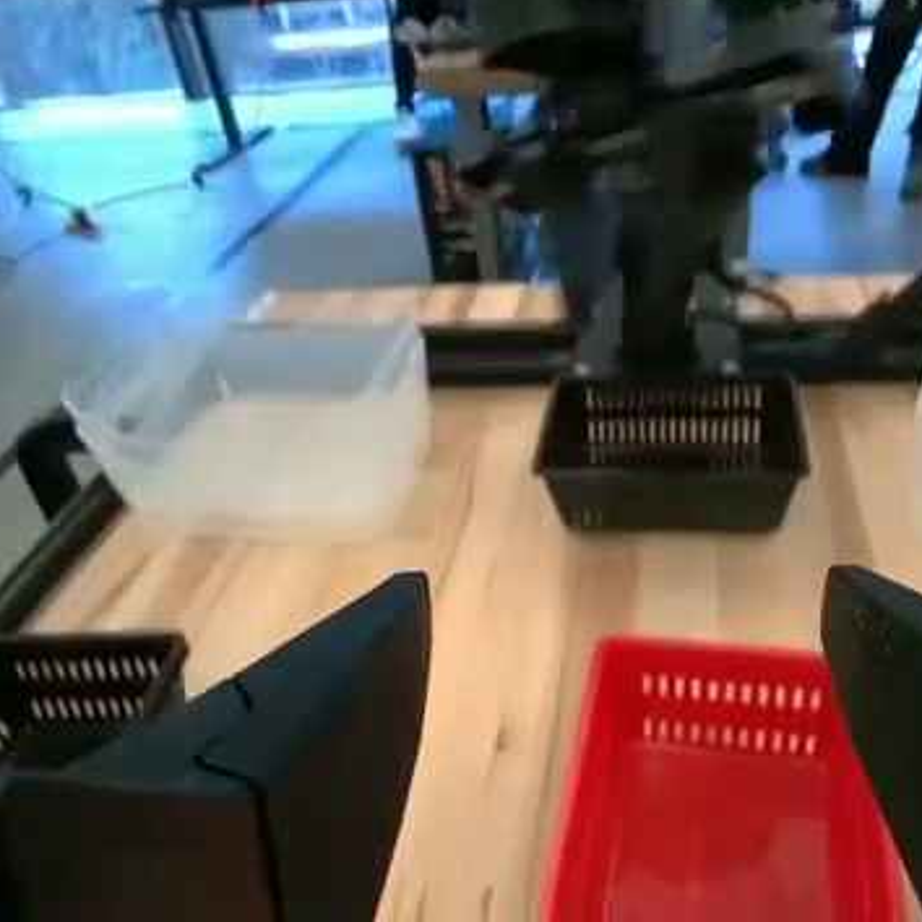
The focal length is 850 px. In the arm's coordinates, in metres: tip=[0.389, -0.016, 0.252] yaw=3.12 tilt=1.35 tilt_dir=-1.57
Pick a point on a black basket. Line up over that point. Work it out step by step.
Black basket: at (634, 480)
Where the gripper would land: below the image
Error right in the image ≈ 0.023 m
Error up in the image ≈ 0.323 m
Image right, in the arm's axes = (cos(yaw), sin(yaw)) = (cos(3.12), sin(3.12)) = (-1.000, 0.022)
Image up, in the arm's axes = (-sin(yaw), cos(yaw)) = (-0.022, -1.000)
Move = error right × image right + error up × image up = 0.023 × (-1.000, 0.022) + 0.323 × (-0.022, -1.000) = (-0.030, -0.322) m
Goal = tip + move = (0.389, -0.016) + (-0.030, -0.322) = (0.359, -0.338) m
Length of the move = √((-0.030)² + (-0.322)²) = 0.323 m
Lined up to begin with (within 0.02 m)? 0.323 ≥ 0.02, so no
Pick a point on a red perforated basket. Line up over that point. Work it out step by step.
Red perforated basket: at (722, 819)
Where the gripper would land: below the image
Error right in the image ≈ 0.045 m
Error up in the image ≈ 0.137 m
Image right, in the arm's axes = (cos(yaw), sin(yaw)) = (cos(3.12), sin(3.12)) = (-1.000, 0.022)
Image up, in the arm's axes = (-sin(yaw), cos(yaw)) = (-0.022, -1.000)
Move = error right × image right + error up × image up = 0.045 × (-1.000, 0.022) + 0.137 × (-0.022, -1.000) = (-0.048, -0.136) m
Goal = tip + move = (0.389, -0.016) + (-0.048, -0.136) = (0.341, -0.152) m
Length of the move = √((-0.048)² + (-0.136)²) = 0.144 m
Lined up to begin with (within 0.02 m)? 0.144 ≥ 0.02, so no
